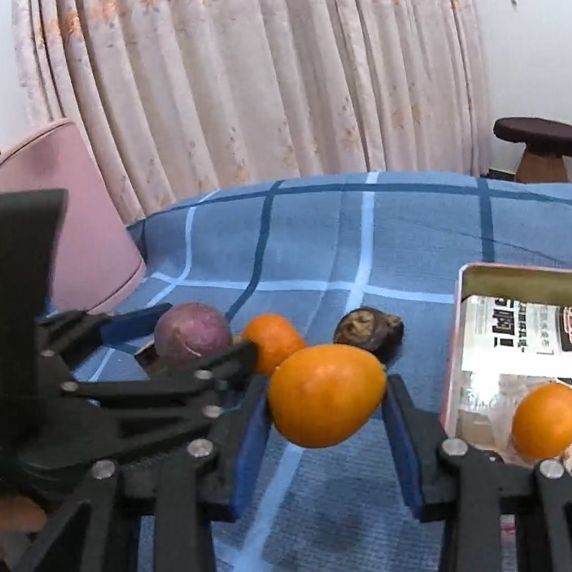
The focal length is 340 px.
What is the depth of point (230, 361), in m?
0.16
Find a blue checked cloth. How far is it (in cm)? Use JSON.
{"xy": [327, 553], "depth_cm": 12.1}
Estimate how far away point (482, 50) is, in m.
1.66
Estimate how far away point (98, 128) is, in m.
0.68
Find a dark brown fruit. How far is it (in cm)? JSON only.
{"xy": [369, 330], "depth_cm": 20.0}
